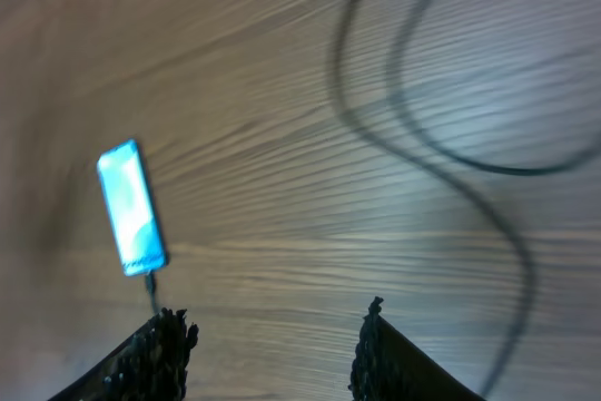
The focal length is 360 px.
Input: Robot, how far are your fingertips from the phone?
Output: Looks like 0.390 m.
